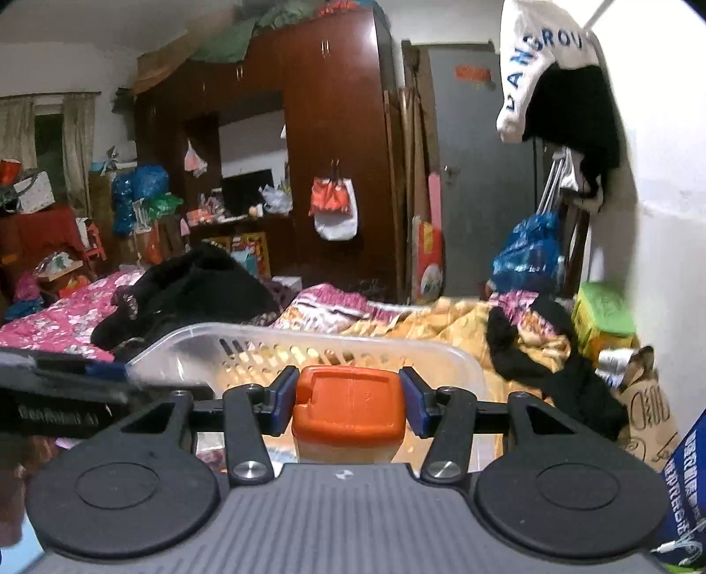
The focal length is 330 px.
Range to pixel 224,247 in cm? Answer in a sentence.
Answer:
Measured from the camera, pixel 224,247 is 273 cm away.
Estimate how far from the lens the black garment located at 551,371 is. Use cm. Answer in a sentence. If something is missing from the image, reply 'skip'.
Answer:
The depth of the black garment located at 551,371 is 74 cm.
